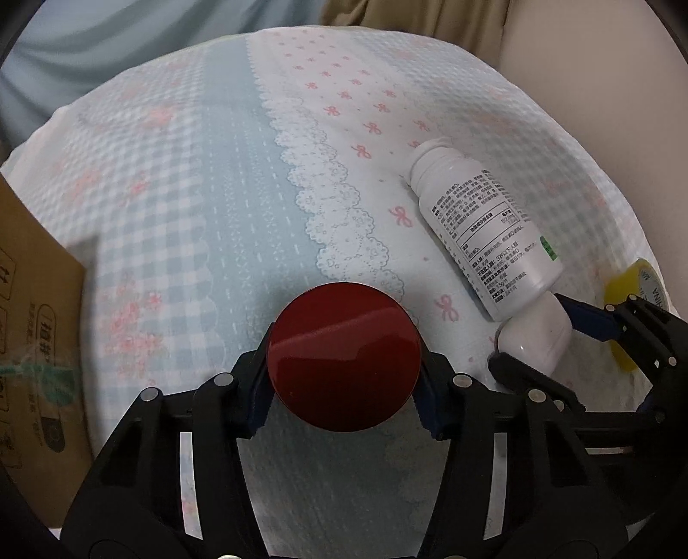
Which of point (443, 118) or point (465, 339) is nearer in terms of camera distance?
point (465, 339)

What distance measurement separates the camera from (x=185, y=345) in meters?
0.091

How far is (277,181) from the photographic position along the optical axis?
0.460 feet

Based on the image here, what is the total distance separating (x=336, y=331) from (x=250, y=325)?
40 millimetres

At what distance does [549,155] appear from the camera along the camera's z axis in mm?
221

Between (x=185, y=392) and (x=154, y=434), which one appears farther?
(x=185, y=392)

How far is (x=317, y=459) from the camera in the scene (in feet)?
0.292

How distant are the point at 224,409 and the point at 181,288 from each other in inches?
2.48

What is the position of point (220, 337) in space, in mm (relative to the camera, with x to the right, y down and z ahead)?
(-49, 27, 95)

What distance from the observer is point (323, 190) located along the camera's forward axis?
0.458 feet

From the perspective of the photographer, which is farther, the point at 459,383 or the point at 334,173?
the point at 334,173

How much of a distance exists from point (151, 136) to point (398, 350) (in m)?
0.246

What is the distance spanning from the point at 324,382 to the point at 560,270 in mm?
104

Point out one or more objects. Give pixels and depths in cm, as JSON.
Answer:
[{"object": "red-lidded jar", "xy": [344, 356], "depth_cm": 7.9}, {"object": "case", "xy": [533, 340], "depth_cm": 10.0}, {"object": "bottle", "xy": [486, 232], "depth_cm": 9.9}]

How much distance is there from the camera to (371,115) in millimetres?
190

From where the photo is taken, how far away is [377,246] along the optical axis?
4.92 inches

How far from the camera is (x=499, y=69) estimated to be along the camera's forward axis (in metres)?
0.492

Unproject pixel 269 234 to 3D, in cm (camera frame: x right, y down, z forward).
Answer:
(-3.5, -1.7, 12.2)
